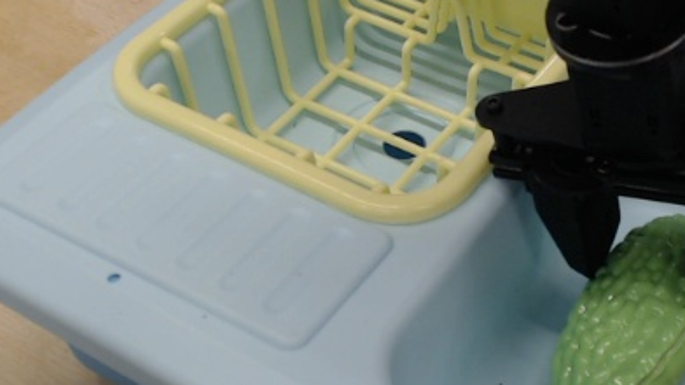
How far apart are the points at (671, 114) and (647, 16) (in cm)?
3.5
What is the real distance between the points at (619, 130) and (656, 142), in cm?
1.1
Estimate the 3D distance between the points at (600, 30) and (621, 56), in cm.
1.1
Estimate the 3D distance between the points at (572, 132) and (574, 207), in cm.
2.6
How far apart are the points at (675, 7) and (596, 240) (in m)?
0.104
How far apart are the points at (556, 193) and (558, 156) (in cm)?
1.1
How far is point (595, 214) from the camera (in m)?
0.343
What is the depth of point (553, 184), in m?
0.320
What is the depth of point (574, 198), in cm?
32.3
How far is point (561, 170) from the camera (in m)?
0.321
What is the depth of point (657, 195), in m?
0.319
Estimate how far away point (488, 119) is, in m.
0.322
